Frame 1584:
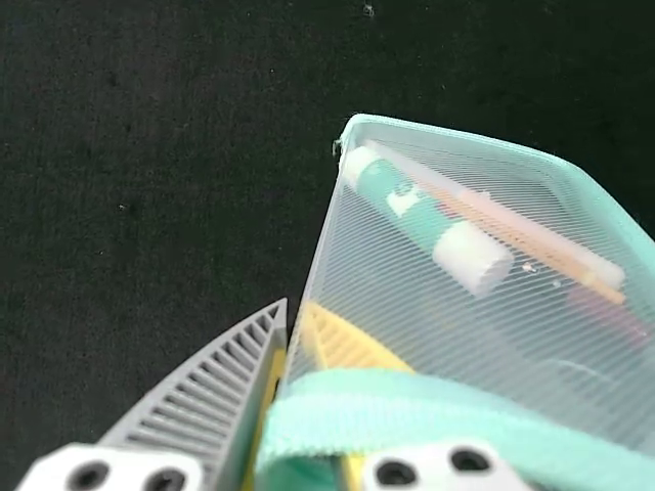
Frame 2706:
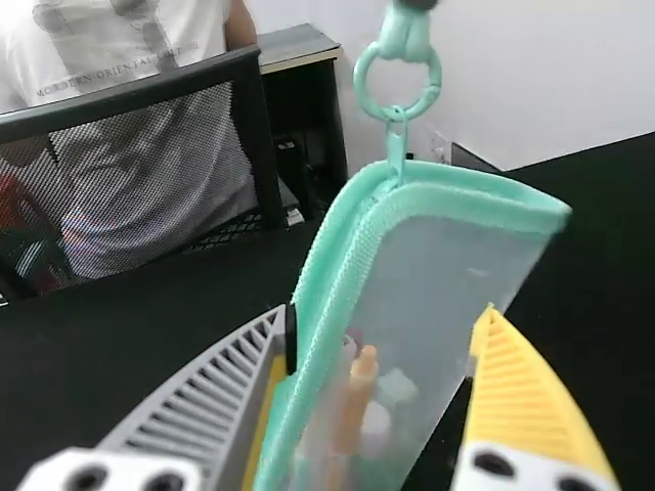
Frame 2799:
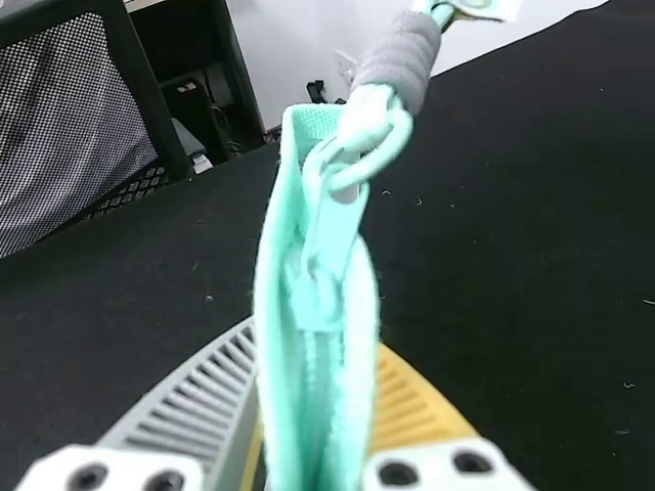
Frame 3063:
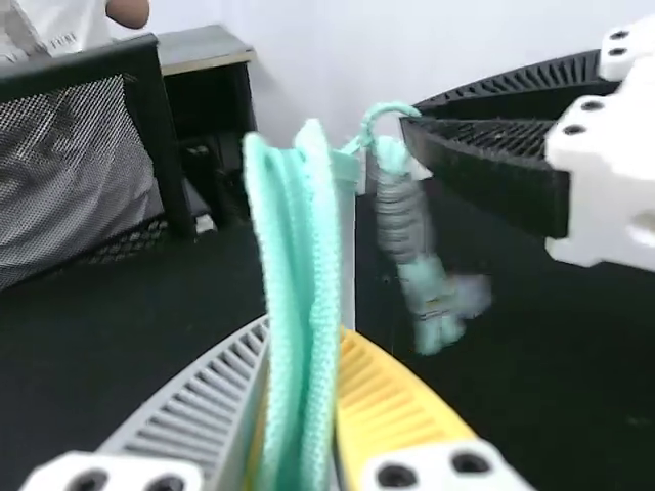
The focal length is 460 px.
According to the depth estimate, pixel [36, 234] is 644mm from the camera.
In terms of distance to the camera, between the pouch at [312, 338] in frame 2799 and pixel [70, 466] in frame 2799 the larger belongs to the pouch at [312, 338] in frame 2799.
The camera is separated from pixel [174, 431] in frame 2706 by 84mm.
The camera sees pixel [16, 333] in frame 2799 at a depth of 397mm.
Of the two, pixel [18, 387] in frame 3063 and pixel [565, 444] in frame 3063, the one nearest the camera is pixel [565, 444] in frame 3063.
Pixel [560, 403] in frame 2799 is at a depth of 273mm.
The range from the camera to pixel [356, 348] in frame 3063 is 113mm.
